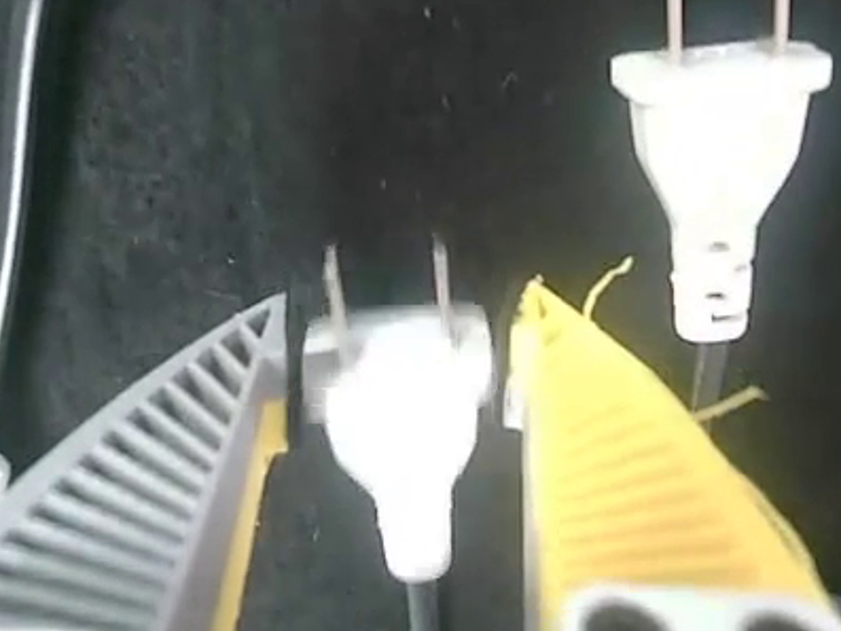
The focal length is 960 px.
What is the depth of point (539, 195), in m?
0.123
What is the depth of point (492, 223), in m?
0.124
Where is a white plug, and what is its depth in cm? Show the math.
Location: (717, 113)
Endpoints: (637, 154), (805, 110)
Span in pixels = sqrt((805 - 637)^2 + (154 - 110)^2) = 174 px
Physical span: about 1.9 cm
Depth = focal length * physical span / span in pixels = 960 * 1.9 / 174 = 10.5 cm
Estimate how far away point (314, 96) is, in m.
0.120
